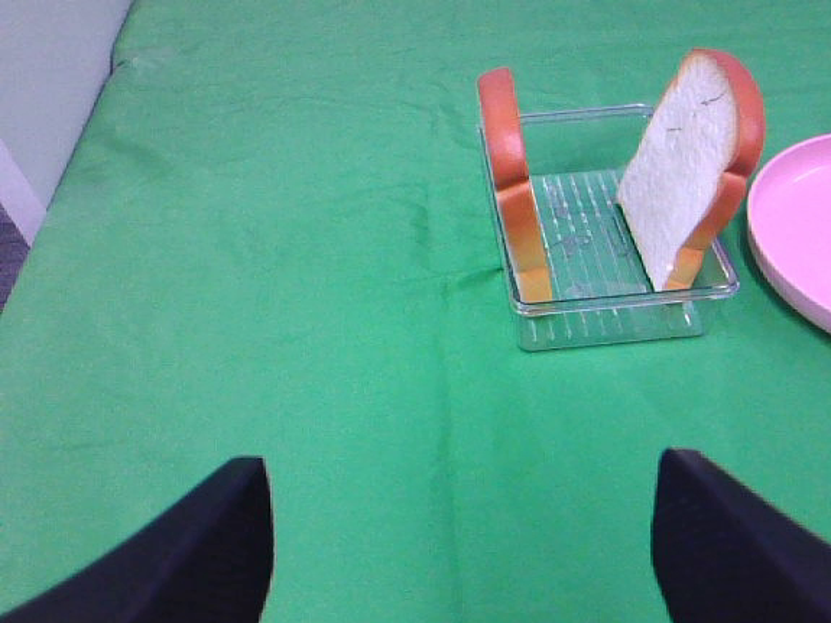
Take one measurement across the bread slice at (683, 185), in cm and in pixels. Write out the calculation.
Physical span ≈ 13.5 cm
Edges: (644, 264), (743, 65)
Span in pixels = √((743 - 644)² + (264 - 65)²) = 222 px
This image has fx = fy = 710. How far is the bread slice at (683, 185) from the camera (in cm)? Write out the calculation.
Depth = focal length · physical span / span in pixels = 710 · 13.5 / 222 = 43.2 cm
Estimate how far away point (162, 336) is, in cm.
46.1
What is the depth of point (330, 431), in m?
0.412
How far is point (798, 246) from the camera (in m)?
0.486
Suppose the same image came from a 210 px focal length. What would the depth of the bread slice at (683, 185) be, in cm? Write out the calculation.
Depth = focal length · physical span / span in pixels = 210 · 13.5 / 222 = 12.8 cm
